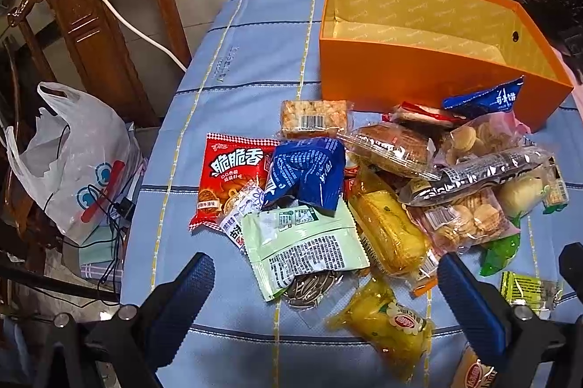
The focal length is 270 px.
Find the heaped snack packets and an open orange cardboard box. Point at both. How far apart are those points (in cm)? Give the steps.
Heaped snack packets: at (373, 189), depth ≈ 24.0 cm
Open orange cardboard box: at (422, 66), depth ≈ 25.6 cm
Offset across the image ≈ 14.2 cm
Depth offset = 25.6 − 24.0 = 1.6 cm
Distance = √(offset across the image² + depth offset²) = √(14.2² + 1.6²) = 14.3 cm
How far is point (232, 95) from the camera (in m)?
0.361
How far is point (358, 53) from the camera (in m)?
0.254
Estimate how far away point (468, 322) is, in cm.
7.6
